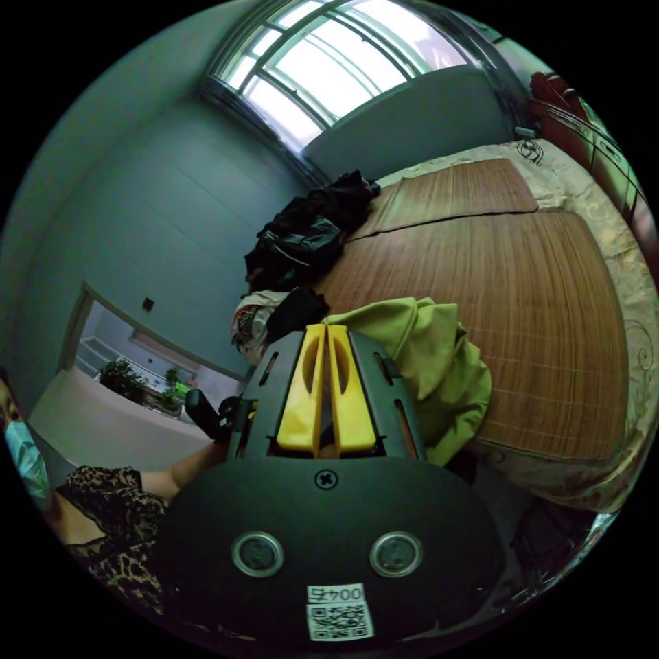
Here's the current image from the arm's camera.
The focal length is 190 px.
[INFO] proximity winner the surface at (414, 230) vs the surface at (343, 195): surface at (414, 230)
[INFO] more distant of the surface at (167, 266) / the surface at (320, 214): surface at (167, 266)
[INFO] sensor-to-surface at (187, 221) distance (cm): 141.7
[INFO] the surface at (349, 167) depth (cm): 182.1
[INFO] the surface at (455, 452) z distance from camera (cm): 27.0
